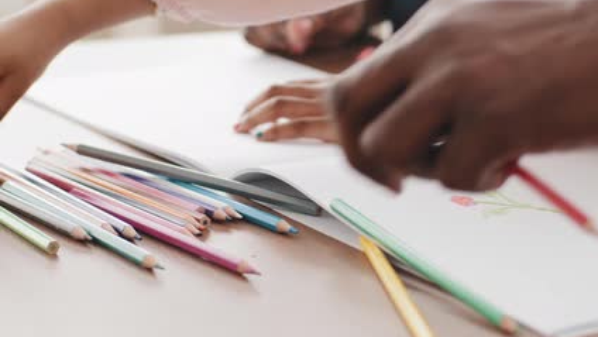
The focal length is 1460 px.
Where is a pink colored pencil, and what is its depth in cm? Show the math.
Location: (160, 229)
Edge pixels: (33, 169), (258, 274)
Apparent size = sqrt((258 - 33)**2 + (274 - 169)**2) = 248 px
Actual size ~ 15.4 cm
Depth = focal length * actual size / apparent size = 1460 * 15.4 / 248 = 90.7 cm
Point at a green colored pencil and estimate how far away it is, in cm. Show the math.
Location: (422, 265)
Edge pixels: (332, 202), (516, 330)
Apparent size = sqrt((516 - 332)**2 + (330 - 202)**2) = 224 px
Actual size ~ 13.4 cm
Depth = focal length * actual size / apparent size = 1460 * 13.4 / 224 = 87.3 cm
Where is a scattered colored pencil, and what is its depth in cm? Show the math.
Location: (196, 178)
Edge pixels: (64, 144), (318, 209)
Apparent size = sqrt((318 - 64)**2 + (209 - 144)**2) = 262 px
Actual size ~ 17.7 cm
Depth = focal length * actual size / apparent size = 1460 * 17.7 / 262 = 98.6 cm
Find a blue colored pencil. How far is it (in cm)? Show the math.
Location: (246, 210)
Edge pixels: (171, 179), (296, 233)
Apparent size = sqrt((296 - 171)**2 + (233 - 179)**2) = 136 px
Actual size ~ 8.8 cm
Depth = focal length * actual size / apparent size = 1460 * 8.8 / 136 = 94.5 cm
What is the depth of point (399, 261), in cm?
88.6
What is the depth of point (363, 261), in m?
0.899
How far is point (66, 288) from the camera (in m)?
0.855
